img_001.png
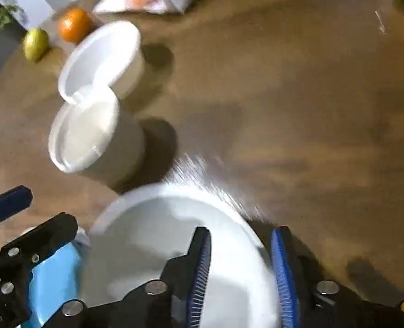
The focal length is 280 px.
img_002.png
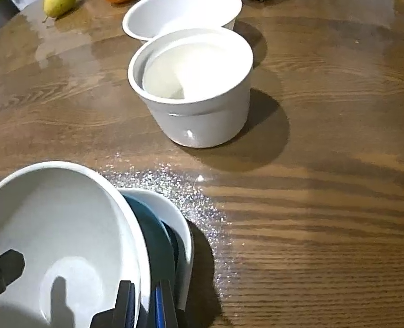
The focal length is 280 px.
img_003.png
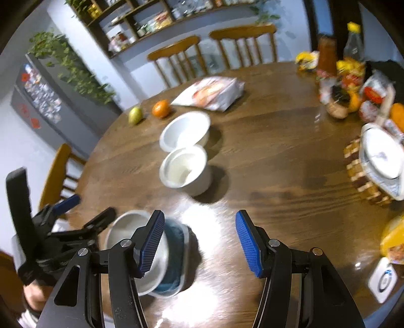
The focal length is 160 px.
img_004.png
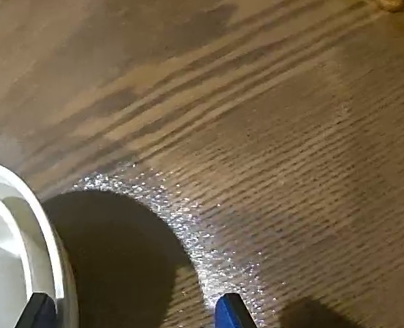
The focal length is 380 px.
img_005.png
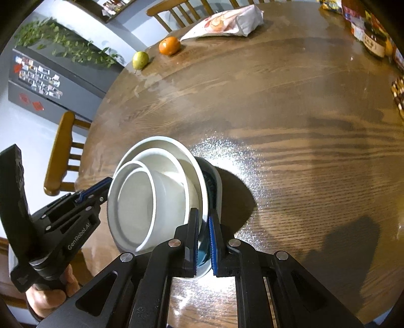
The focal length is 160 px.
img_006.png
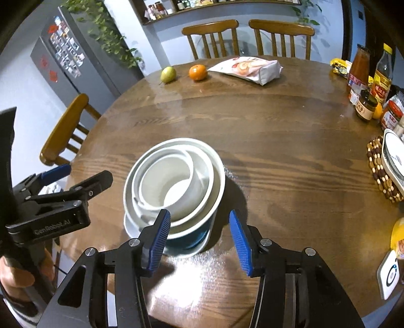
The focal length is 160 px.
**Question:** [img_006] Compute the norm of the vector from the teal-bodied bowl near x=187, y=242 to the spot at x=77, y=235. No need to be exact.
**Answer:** Roughly 31 cm in a straight line.

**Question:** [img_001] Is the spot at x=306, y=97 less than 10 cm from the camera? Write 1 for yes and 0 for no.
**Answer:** 0

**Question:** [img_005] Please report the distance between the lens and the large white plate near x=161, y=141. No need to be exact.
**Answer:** The depth is 15 cm.

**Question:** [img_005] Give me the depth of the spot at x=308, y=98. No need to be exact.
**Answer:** About 15 cm.

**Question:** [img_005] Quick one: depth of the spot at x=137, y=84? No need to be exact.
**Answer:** That's 38 cm.

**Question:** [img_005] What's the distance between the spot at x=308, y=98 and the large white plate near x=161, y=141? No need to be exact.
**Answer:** ~19 cm

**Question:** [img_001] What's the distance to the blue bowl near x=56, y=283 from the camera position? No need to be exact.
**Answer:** I'd estimate 25 cm.

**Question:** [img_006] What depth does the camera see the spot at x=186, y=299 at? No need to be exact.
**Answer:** Its depth is about 17 cm.

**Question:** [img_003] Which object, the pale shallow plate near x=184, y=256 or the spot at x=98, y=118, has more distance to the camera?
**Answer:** Looks like the spot at x=98, y=118.

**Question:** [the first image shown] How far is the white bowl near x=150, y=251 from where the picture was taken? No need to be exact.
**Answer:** 20 cm, roughly.

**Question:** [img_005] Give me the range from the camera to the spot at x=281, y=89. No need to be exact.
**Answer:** I'd estimate 17 cm.

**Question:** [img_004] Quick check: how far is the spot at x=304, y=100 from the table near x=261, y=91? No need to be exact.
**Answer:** I'd say 2 cm.

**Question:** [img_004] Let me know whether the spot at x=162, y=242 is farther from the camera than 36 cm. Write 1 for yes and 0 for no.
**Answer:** 0

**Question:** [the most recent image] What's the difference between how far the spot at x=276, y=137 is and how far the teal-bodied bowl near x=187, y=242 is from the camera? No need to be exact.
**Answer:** Around 8 cm, I think.

